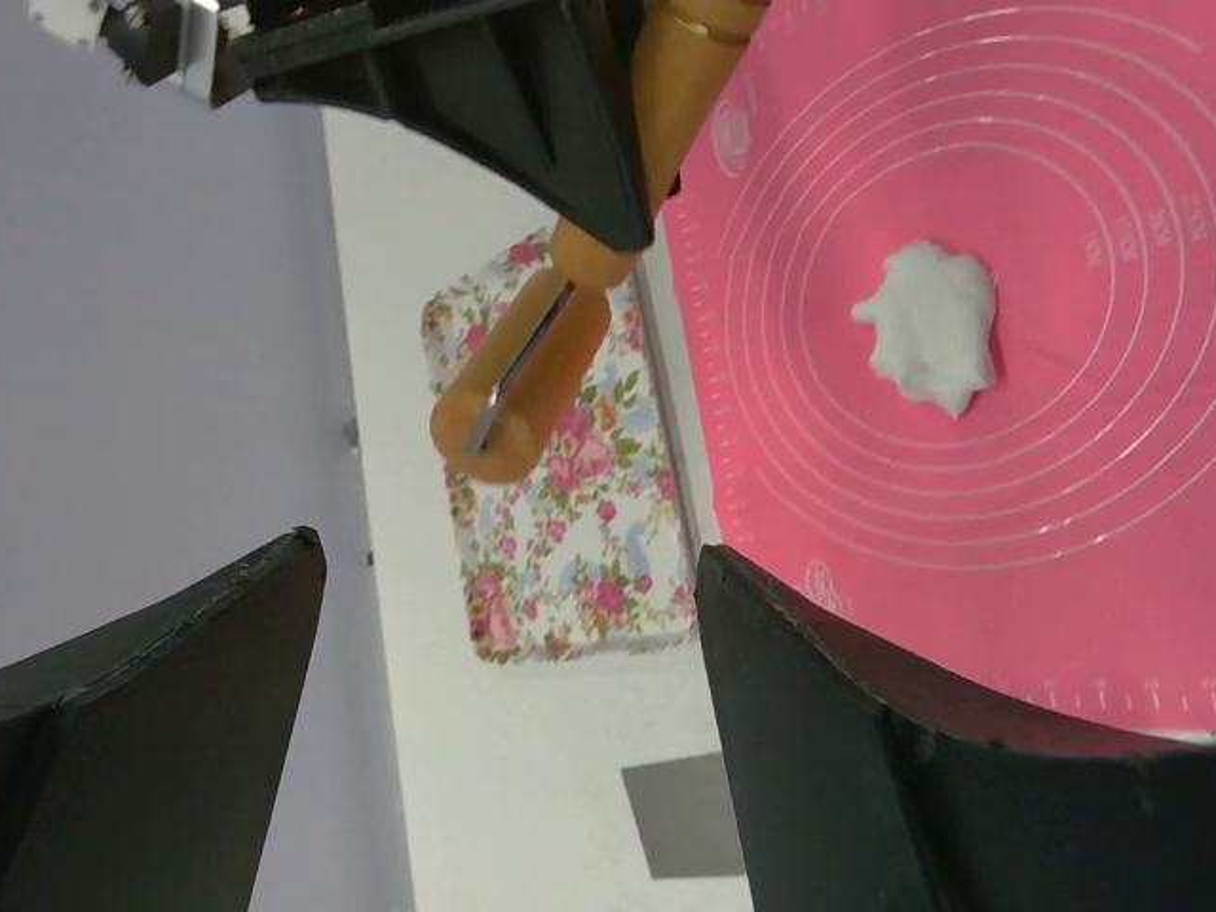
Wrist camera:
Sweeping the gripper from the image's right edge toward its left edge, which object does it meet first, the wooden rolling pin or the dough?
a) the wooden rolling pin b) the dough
b)
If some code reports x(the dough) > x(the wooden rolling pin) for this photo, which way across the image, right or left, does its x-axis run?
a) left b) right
b)
